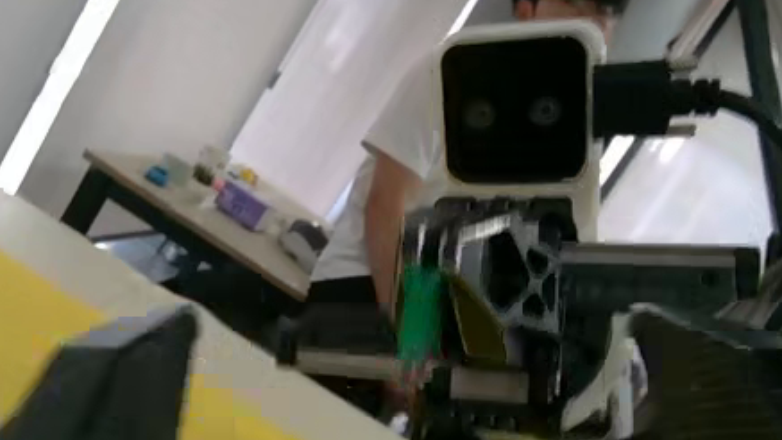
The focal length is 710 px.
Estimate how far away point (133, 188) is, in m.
1.319
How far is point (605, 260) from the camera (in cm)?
18.2
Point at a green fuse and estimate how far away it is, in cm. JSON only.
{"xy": [421, 326], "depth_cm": 11.8}
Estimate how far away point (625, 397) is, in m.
0.263
